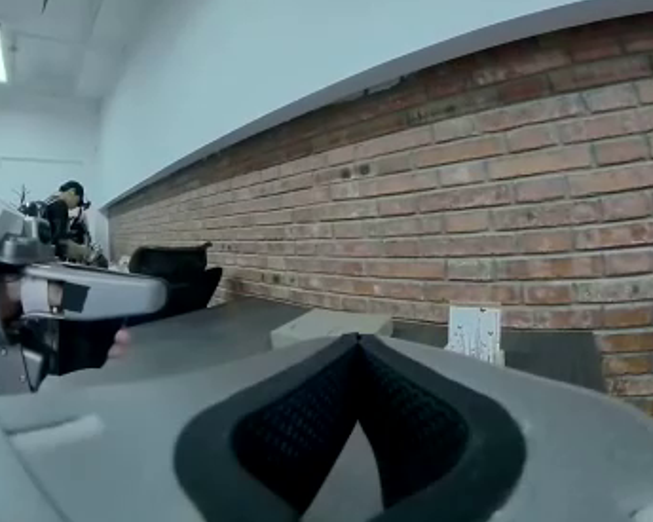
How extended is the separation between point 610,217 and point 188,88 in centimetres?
171.1

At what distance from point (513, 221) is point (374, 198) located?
37.5 cm

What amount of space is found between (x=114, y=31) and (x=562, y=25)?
361.6 centimetres

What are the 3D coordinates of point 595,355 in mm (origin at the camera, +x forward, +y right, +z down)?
(410, 486, 203)

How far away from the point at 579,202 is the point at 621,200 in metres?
0.089

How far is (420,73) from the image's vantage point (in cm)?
62.2

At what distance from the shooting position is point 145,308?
193 mm

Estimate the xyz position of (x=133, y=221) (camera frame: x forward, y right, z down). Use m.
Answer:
(2.641, -1.937, -0.330)

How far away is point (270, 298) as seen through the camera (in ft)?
3.936

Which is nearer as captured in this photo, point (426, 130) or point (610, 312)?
point (610, 312)

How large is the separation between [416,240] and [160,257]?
906 millimetres

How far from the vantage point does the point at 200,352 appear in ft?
2.370

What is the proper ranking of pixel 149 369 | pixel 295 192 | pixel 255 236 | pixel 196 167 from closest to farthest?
pixel 149 369 → pixel 295 192 → pixel 255 236 → pixel 196 167

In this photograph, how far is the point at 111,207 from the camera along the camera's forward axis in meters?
3.525

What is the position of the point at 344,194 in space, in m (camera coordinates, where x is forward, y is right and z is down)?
(0.861, 0.054, -0.202)

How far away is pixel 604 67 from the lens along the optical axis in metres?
0.348

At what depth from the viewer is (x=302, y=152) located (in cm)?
95.0

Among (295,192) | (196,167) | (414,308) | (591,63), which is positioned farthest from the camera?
(196,167)

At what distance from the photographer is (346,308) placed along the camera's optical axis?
934mm

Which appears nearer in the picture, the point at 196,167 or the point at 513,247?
the point at 513,247

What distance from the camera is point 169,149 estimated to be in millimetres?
1453

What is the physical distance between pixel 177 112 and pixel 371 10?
1.236 m

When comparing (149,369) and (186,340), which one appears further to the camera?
(186,340)
